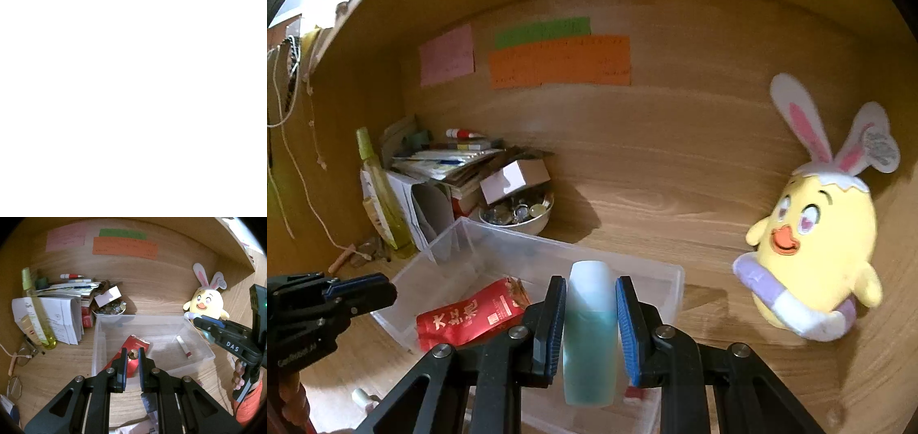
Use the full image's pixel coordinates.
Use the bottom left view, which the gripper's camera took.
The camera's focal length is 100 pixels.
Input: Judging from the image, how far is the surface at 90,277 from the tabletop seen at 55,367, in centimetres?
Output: Roughly 28.5 cm in a straight line.
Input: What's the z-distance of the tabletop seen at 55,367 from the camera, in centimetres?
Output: About 17.8 cm.
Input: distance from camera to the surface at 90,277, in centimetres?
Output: Somewhere near 29.0 cm.
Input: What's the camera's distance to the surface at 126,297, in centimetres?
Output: About 36.5 cm from the camera.
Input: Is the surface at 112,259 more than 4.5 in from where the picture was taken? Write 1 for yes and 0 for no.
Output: 1
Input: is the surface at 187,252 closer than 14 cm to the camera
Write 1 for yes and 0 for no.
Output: 0
